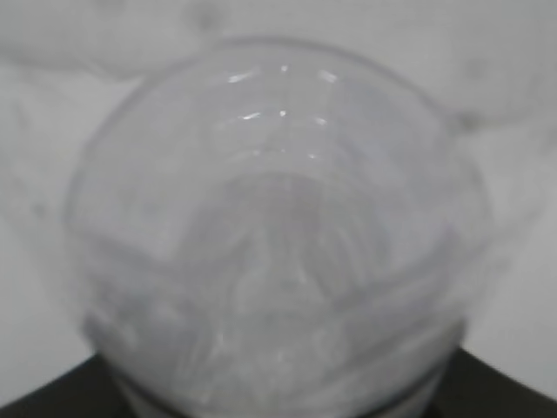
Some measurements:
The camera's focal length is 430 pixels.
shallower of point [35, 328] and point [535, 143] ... point [35, 328]
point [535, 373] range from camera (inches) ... 7.2
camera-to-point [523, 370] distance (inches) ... 7.2
